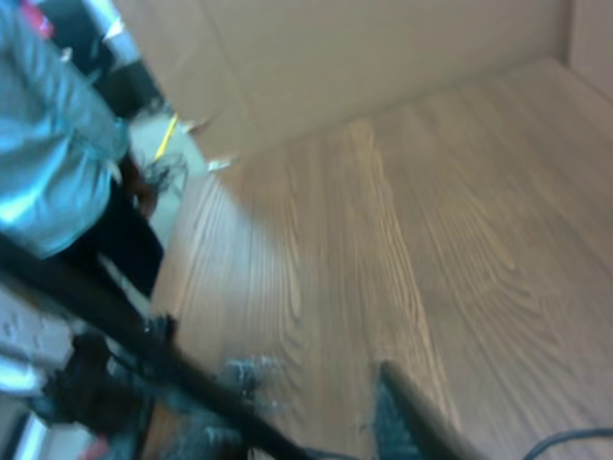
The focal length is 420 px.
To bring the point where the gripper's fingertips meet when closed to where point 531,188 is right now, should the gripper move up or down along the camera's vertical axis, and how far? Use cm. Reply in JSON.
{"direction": "up", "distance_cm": 9.4}

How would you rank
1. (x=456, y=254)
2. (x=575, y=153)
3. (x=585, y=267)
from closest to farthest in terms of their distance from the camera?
1. (x=585, y=267)
2. (x=456, y=254)
3. (x=575, y=153)

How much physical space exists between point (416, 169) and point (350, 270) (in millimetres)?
229

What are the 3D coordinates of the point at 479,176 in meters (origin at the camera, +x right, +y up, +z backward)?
(0.269, 0.082, -0.632)

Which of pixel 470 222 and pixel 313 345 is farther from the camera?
pixel 470 222

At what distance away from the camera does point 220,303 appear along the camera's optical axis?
0.638m

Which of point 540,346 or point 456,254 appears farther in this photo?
point 456,254

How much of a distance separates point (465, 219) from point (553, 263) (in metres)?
0.132

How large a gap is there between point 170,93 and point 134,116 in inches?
148.66

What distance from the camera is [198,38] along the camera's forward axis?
757mm

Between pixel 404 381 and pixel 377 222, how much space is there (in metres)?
0.259

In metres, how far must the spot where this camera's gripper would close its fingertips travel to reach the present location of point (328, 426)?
0.395

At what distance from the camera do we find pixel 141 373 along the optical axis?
1.734 feet

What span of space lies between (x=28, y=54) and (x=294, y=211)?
0.607 m

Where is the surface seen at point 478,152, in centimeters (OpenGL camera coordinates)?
(28.4, 12.8, -67.2)

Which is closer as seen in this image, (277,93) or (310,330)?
(310,330)

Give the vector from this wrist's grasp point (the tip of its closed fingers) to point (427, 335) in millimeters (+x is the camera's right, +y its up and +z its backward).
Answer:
(138, -89, -384)

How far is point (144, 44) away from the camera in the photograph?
2.496 feet

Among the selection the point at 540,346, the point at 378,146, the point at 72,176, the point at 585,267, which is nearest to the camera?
the point at 540,346

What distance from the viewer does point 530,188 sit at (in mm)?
578

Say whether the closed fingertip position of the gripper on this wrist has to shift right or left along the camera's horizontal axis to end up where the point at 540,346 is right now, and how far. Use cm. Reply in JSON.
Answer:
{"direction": "right", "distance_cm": 24.3}

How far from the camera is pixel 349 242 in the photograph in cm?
63.3

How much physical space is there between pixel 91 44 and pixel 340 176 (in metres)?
3.724

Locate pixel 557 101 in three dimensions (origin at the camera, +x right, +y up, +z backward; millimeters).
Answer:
(433, 221, -692)

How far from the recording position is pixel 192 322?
63.1cm

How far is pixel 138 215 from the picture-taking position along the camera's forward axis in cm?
116.9

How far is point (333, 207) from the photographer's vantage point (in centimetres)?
70.3
